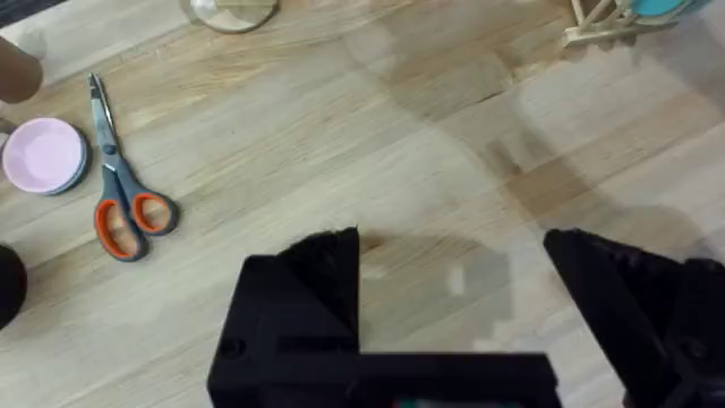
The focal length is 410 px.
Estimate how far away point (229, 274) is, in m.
0.416
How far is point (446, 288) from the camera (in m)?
0.413
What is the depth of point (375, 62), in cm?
45.5
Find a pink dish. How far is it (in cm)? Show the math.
Position in the image: (42, 155)
Edge pixels: (46, 118), (46, 194)
Apparent size = 194 - 118 = 76 px
True size ≈ 8.0 cm
Depth = focal length * true size / apparent size = 410 * 8.0 / 76 = 43.2 cm
